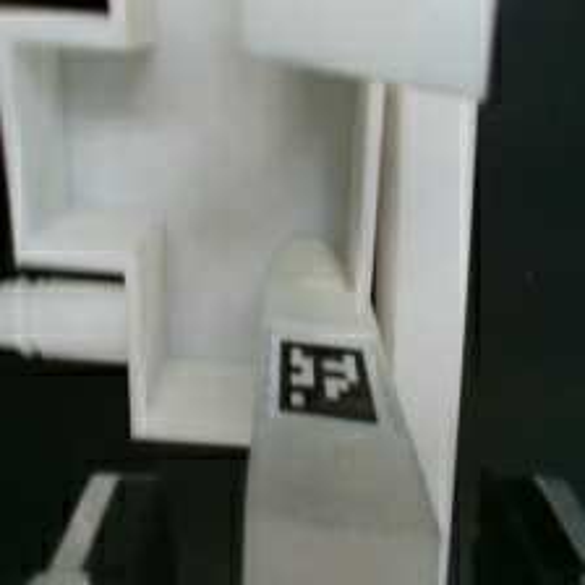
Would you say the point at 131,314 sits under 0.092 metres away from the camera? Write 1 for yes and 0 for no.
0

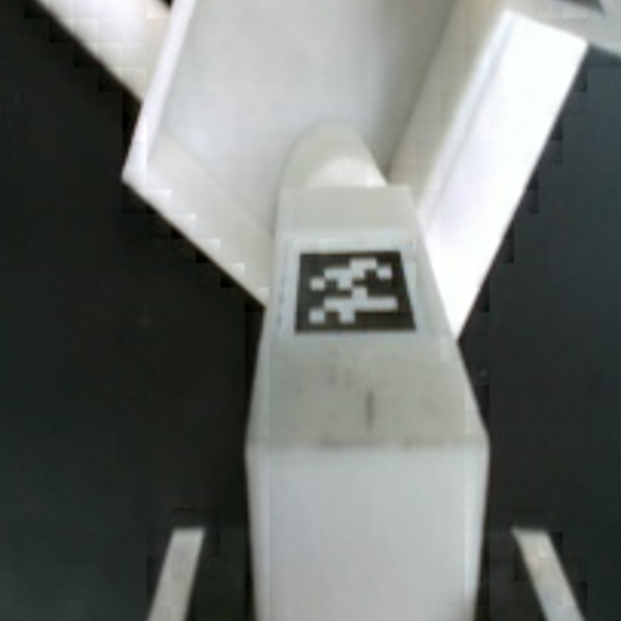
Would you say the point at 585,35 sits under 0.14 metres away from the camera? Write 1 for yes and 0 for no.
1

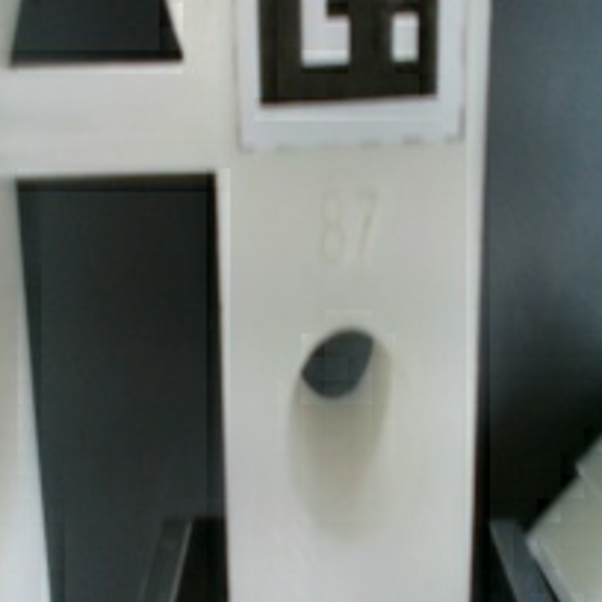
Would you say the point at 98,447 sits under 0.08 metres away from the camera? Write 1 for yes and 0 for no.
0

